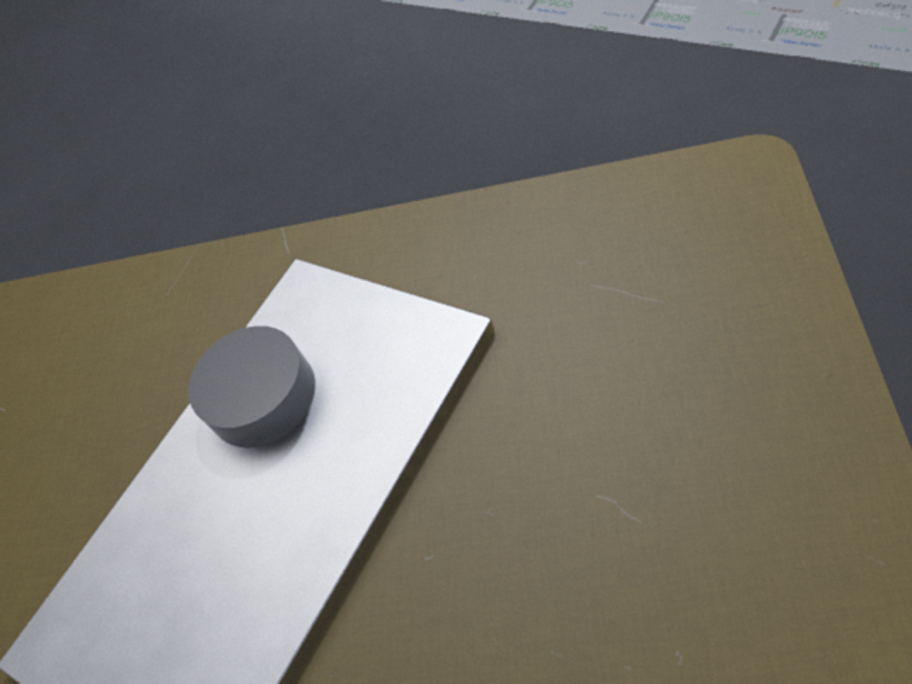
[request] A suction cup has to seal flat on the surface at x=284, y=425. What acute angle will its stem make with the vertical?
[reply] 89°
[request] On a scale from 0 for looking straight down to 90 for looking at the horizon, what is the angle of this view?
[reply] 37°
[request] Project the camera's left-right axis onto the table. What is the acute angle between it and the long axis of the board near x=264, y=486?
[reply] 61°
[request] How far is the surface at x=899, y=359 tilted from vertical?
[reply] 90°
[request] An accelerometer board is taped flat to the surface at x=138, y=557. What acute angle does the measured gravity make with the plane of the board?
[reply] 90°
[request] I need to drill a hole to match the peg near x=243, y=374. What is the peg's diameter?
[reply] 49mm
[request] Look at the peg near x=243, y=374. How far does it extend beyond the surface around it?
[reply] 18mm
